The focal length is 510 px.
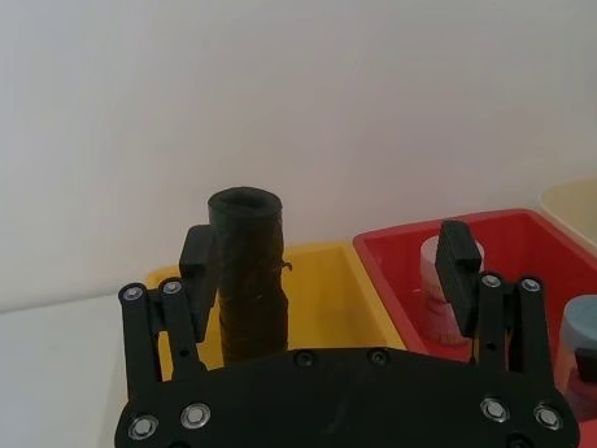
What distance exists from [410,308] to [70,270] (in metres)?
0.34

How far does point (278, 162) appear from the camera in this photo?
0.50 m

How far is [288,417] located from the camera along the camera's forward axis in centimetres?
11.1

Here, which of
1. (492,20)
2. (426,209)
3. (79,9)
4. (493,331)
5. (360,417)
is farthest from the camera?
(426,209)

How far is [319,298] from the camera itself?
0.48 metres

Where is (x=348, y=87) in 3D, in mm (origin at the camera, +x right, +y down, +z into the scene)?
(48, -131, 484)

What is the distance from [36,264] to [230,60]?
0.28m

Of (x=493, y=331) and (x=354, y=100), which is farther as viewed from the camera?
(x=354, y=100)

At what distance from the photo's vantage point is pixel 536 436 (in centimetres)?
10.5

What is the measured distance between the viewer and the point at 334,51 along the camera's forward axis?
0.47 meters

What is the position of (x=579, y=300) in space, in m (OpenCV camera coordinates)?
(0.193, 0.053, 0.347)

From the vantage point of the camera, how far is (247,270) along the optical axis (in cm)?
34.7

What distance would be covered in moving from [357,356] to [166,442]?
46mm

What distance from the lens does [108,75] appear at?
0.43 metres

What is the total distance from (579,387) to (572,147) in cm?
35.6

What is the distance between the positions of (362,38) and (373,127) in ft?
0.29

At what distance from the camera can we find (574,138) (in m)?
0.57

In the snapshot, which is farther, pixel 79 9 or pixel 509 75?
pixel 509 75

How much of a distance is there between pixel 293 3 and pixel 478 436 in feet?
1.35

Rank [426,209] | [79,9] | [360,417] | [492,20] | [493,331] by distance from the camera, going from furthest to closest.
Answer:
1. [426,209]
2. [492,20]
3. [79,9]
4. [493,331]
5. [360,417]

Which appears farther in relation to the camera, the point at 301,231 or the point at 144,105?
the point at 301,231

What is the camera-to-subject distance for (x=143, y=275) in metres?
0.53

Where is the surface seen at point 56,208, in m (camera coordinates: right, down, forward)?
(-0.225, -0.015, 0.480)
